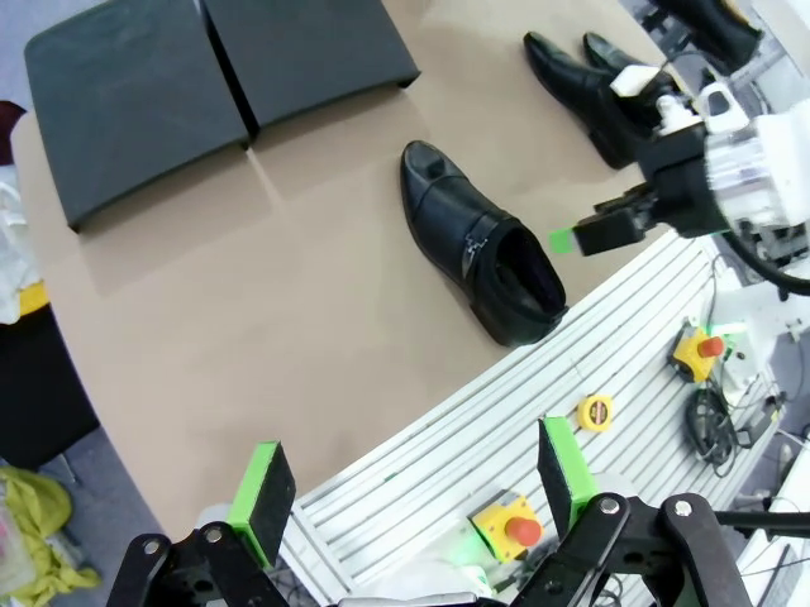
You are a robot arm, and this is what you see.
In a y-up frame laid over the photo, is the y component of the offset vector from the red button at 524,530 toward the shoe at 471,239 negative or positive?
positive
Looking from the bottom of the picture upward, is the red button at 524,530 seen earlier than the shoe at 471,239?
yes
